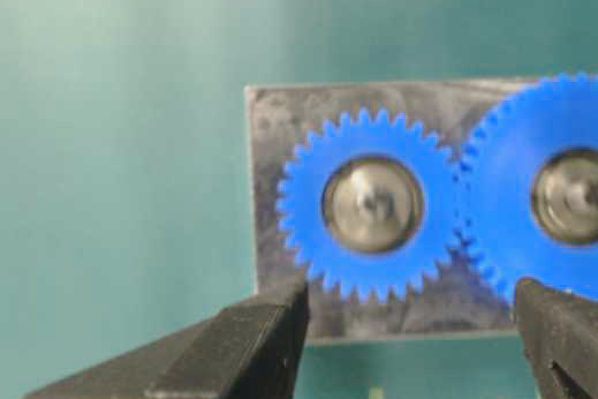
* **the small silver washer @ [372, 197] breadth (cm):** 3.4
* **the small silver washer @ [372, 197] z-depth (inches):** 9.4
